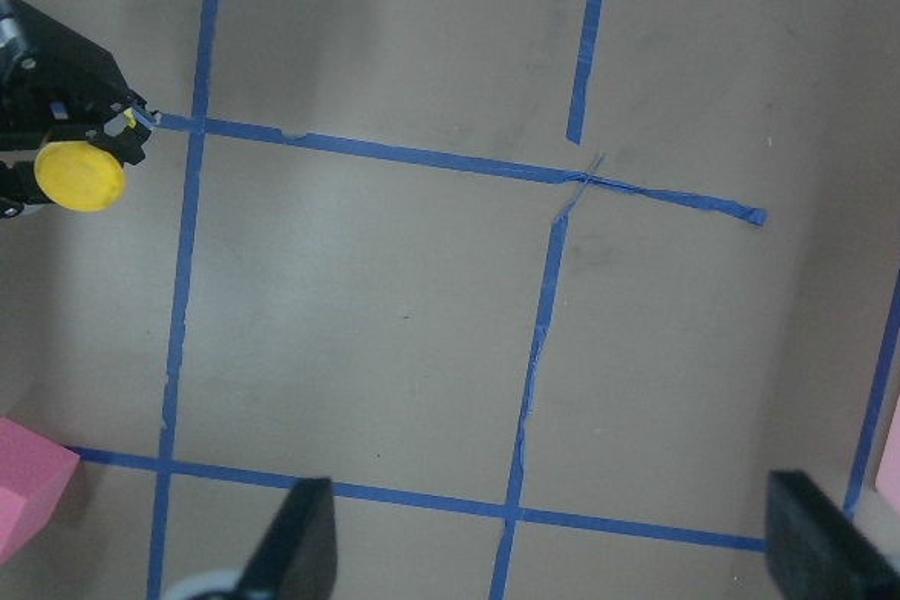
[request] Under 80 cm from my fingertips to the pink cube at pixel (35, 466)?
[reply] Yes.
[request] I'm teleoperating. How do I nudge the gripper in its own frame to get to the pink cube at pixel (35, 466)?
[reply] Left: 31.2 cm, down: 12.3 cm, forward: 28.5 cm.
